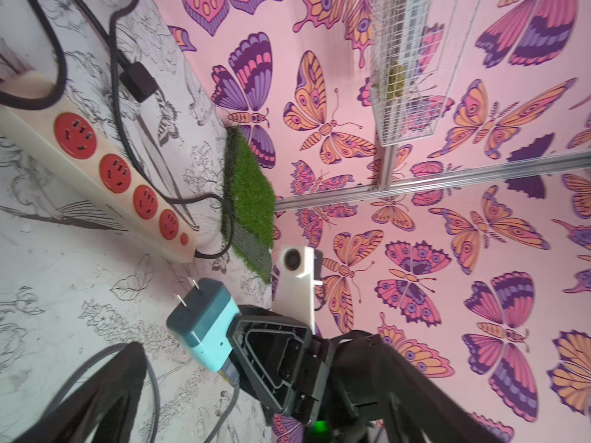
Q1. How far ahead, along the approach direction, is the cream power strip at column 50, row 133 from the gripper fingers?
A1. 14 cm

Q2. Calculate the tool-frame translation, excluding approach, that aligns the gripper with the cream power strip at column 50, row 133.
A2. Left 17 cm and up 5 cm

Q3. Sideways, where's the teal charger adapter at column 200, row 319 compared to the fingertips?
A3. Left 4 cm

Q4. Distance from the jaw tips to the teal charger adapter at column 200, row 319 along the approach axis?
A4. 5 cm

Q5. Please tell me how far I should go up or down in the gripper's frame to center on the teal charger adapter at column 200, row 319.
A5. Down 4 cm

